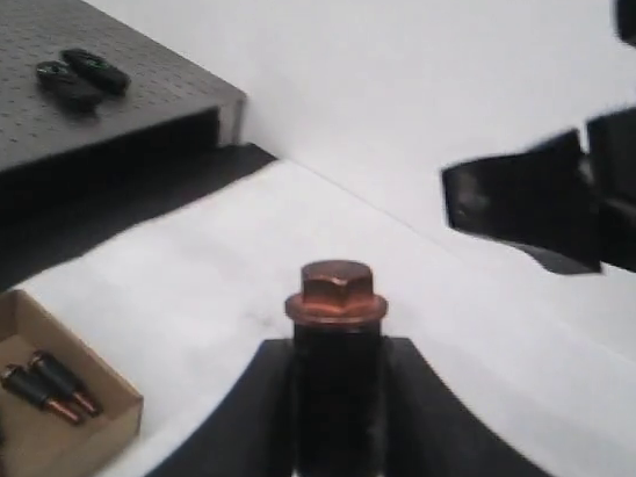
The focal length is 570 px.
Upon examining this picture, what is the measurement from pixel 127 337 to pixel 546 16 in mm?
527

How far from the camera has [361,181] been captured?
806mm

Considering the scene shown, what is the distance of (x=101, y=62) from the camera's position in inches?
29.50

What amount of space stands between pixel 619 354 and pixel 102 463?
0.587 m

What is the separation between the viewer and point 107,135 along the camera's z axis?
2.196 feet

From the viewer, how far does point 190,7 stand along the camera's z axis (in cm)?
84.2

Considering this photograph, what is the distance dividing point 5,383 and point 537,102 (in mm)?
580

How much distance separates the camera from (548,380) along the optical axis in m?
0.635

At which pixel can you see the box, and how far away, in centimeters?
[99,387], 45.8 centimeters

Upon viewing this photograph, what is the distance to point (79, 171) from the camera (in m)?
0.656

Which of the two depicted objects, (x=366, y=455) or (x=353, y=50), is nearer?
(x=366, y=455)

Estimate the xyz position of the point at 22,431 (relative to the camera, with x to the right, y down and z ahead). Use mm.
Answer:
(-220, 143, 441)

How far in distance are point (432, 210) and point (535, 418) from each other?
28.9cm

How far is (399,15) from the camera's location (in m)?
0.677

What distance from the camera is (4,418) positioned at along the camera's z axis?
445 millimetres

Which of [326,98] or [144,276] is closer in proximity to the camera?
[144,276]

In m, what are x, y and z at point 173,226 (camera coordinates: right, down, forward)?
(-0.167, -0.014, 0.667)
